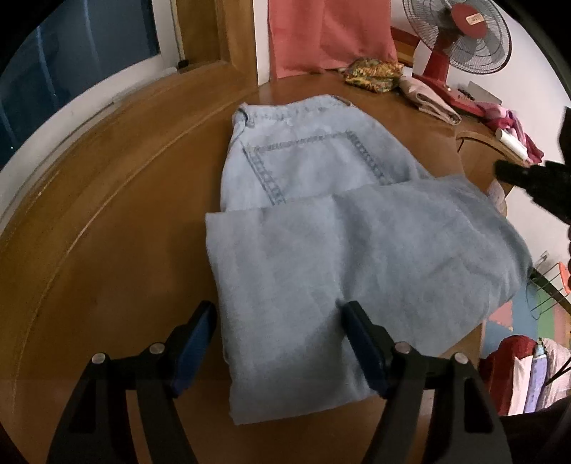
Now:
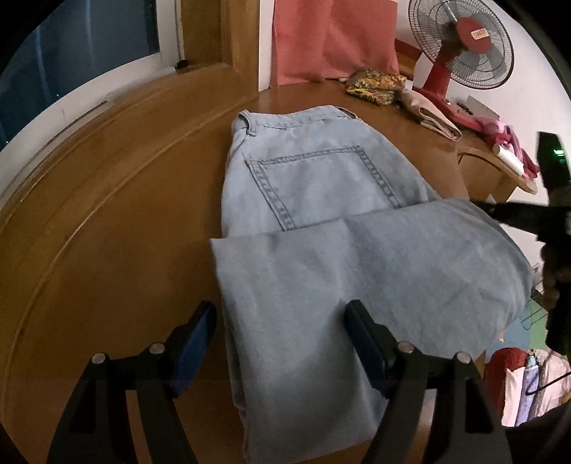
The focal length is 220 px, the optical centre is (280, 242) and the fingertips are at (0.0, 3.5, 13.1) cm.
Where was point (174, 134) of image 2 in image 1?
[179, 129]
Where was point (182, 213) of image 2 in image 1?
[185, 199]
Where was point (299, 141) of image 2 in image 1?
[294, 128]
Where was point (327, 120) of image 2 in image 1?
[322, 108]
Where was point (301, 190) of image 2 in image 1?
[294, 172]
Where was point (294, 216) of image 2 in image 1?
[286, 195]
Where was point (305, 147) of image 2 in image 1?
[299, 134]
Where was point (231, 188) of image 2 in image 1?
[230, 173]
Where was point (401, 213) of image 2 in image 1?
[389, 188]
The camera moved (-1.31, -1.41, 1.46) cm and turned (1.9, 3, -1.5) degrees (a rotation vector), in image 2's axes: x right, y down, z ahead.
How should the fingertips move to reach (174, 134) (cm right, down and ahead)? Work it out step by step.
In image 1: (179, 129)
Lens distortion: too large to triangulate
Estimated depth ≈ 24.6 cm
Right of the camera ≈ -14.3 cm
Down from the camera ≈ -14.6 cm
From the fingertips = (right, down, depth) − fingertips = (-14.3, -14.6, 24.6) − (0.0, 3.5, 13.1) = (-14.3, -18.1, 11.5) cm
Would the fingertips close on that exact spot? no
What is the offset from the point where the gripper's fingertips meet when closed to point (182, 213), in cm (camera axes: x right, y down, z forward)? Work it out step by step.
In image 1: (185, 199)
Lens distortion: too large to triangulate
Estimated depth ≈ 18.4 cm
Right of the camera ≈ -8.9 cm
Down from the camera ≈ -2.6 cm
From the fingertips = (right, down, depth) − fingertips = (-8.9, -2.6, 18.4) − (0.0, 3.5, 13.1) = (-8.9, -6.1, 5.3) cm
Would the fingertips close on that exact spot? no
